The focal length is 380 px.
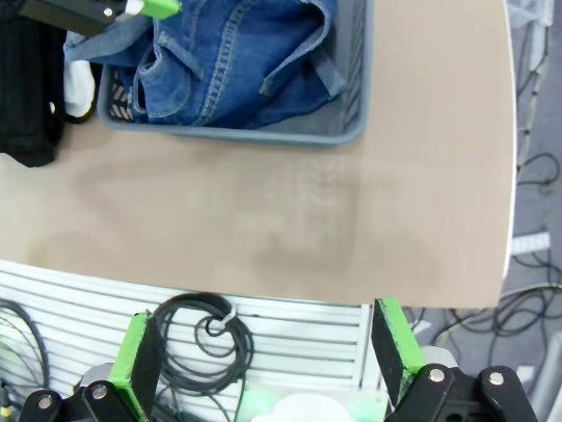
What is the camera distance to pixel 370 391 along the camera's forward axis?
547 millimetres

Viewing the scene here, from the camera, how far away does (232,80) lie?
304 mm

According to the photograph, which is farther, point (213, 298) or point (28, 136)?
point (213, 298)

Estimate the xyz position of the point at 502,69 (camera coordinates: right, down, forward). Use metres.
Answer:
(0.257, -0.166, 0.366)

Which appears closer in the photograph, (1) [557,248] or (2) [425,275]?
(2) [425,275]

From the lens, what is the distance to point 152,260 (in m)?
0.427

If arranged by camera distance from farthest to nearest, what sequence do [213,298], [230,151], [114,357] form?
1. [114,357]
2. [213,298]
3. [230,151]

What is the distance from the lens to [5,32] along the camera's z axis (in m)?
0.330

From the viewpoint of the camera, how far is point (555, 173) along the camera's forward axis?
117.5cm

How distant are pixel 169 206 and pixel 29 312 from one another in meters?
0.467

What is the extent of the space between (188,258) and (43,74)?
281 mm

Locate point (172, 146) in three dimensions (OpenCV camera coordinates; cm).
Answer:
(-12.3, -7.4, 41.5)

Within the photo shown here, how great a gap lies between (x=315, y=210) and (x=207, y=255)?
13.0cm

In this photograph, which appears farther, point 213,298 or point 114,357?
point 114,357

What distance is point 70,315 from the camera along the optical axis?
1.980 feet

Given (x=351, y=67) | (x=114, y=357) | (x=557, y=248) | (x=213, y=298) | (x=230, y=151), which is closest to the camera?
(x=351, y=67)

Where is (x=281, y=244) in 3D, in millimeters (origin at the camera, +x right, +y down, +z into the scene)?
(0, 36, 408)

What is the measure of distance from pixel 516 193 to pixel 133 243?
1301mm

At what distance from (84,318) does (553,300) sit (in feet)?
5.134

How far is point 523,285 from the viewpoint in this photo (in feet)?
3.986

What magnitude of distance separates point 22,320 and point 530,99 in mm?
1697

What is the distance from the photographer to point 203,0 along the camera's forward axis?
0.915 feet

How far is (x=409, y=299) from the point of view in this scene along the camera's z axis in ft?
1.296
